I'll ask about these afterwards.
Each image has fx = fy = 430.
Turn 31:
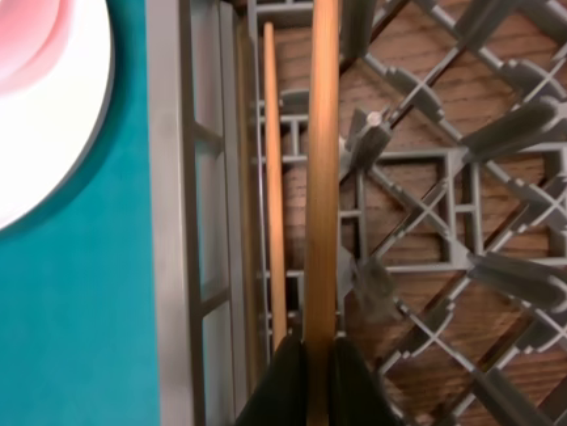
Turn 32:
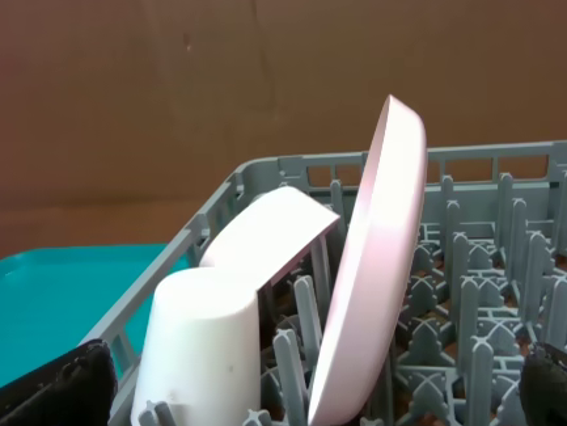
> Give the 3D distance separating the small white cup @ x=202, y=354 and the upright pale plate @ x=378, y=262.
0.116m
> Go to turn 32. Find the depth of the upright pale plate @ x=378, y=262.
0.155m
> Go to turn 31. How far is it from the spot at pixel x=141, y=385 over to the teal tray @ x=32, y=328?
0.063m
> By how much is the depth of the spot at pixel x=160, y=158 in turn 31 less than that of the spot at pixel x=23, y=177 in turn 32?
0.634m
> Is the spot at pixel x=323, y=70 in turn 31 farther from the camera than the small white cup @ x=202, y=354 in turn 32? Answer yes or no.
no
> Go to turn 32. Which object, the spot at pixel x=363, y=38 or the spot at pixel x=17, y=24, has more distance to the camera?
the spot at pixel x=17, y=24
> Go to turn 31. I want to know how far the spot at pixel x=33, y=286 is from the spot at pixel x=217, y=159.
0.138m
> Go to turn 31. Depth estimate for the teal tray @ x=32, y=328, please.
0.224m
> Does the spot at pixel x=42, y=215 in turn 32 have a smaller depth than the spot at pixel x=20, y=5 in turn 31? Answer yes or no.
no
